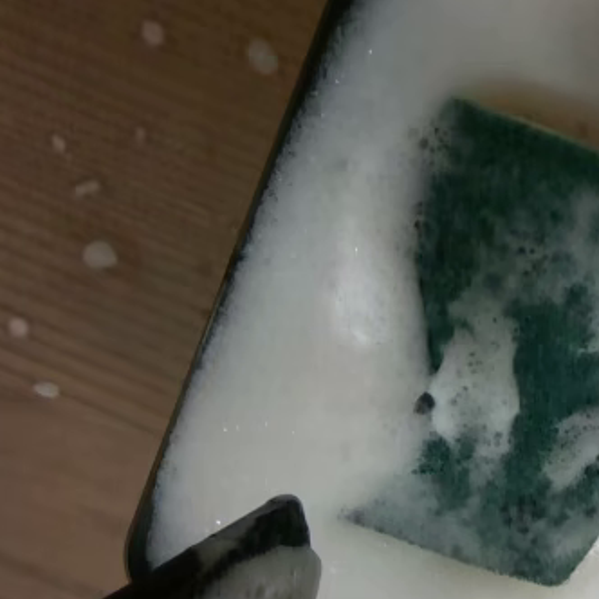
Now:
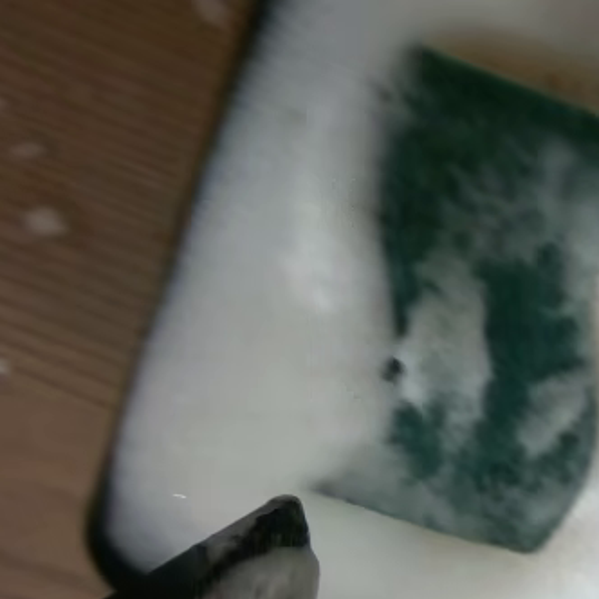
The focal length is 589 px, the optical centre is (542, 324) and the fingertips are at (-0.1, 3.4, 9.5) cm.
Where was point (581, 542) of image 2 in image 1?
out of view
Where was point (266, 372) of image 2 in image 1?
[305, 404]
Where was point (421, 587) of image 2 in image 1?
out of view
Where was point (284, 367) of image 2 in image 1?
[322, 399]
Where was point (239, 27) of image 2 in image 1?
[297, 81]
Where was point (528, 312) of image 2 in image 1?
[557, 349]
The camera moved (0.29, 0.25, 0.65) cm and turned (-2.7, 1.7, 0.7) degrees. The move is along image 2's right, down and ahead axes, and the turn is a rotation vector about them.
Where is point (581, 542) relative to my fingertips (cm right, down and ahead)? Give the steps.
Match in image 1: out of view, so can't triangulate
Estimated depth ~ 16.9 cm
Right of the camera = (x - centre x) * depth / focal length = (581 - 542) * 16.9 / 589 = 1.1 cm
Down from the camera = (y - centre y) * depth / focal length = (542 - 324) * 16.9 / 589 = 6.3 cm
Offset = (right, down, depth) - fingertips = (1.1, 6.3, 16.9) - (-0.1, 3.4, 9.5) = (1.2, 2.9, 7.4) cm
Would closing now pinch that exact spot? no
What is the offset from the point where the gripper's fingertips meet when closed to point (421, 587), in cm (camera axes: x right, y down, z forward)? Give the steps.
Match in image 1: out of view, so can't triangulate
Estimated depth ~ 17.6 cm
Right of the camera = (x - centre x) * depth / focal length = (421 - 542) * 17.6 / 589 = -3.6 cm
Down from the camera = (y - centre y) * depth / focal length = (587 - 324) * 17.6 / 589 = 7.9 cm
Offset = (right, down, depth) - fingertips = (-3.6, 7.9, 17.6) - (-0.1, 3.4, 9.5) = (-3.5, 4.5, 8.1) cm
Would closing now pinch that exact spot? no
